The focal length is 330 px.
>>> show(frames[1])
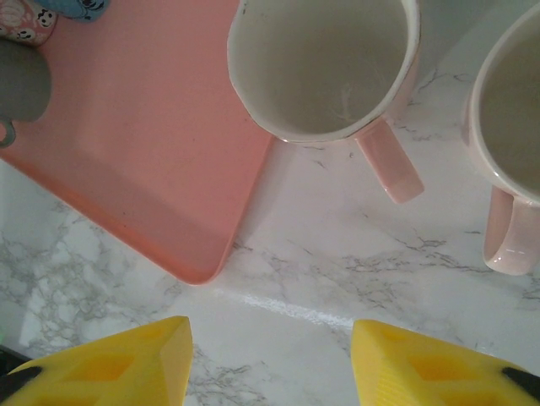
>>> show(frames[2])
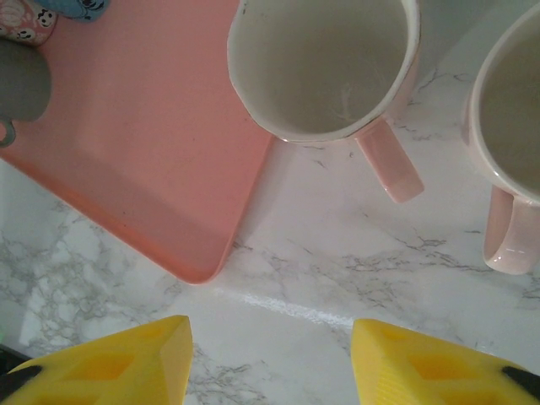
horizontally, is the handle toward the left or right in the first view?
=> Right.
